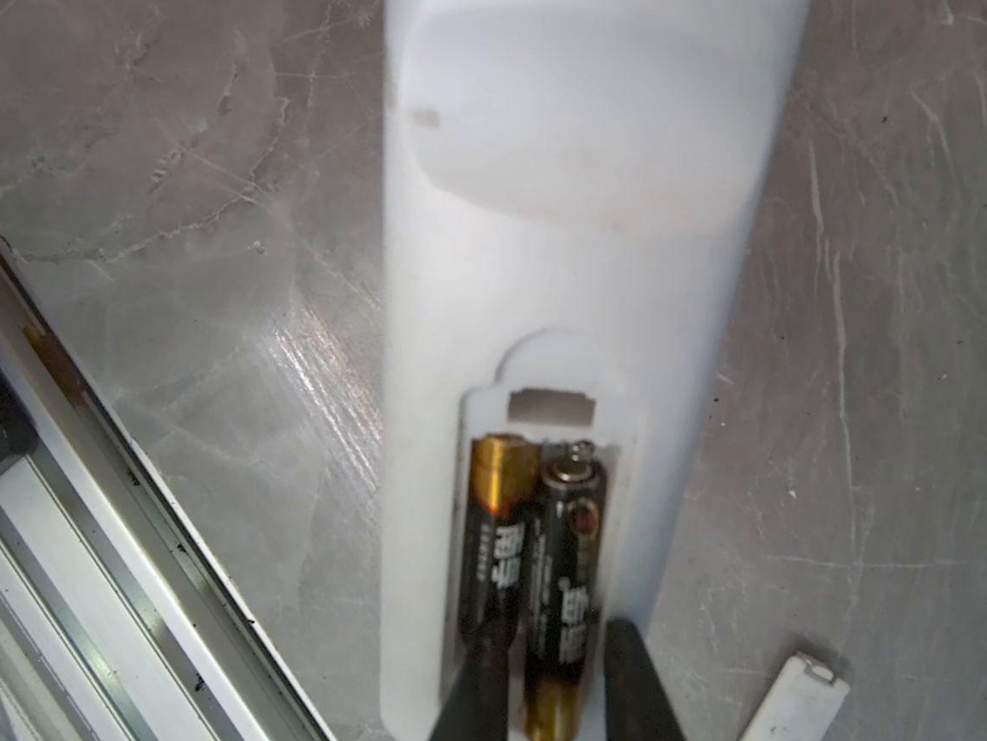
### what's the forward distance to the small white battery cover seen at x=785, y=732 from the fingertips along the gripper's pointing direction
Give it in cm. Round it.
roughly 7 cm

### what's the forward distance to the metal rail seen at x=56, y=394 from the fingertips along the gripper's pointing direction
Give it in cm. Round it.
roughly 14 cm

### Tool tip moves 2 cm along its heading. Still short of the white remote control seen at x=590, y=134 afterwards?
no

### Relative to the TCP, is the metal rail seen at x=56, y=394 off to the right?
no

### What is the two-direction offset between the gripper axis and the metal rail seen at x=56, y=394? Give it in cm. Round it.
left 20 cm; down 4 cm

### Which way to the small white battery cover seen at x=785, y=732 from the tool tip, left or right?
right

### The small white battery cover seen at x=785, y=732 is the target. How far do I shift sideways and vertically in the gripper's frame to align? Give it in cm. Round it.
right 8 cm; down 14 cm

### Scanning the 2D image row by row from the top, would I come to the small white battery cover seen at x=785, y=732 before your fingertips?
no

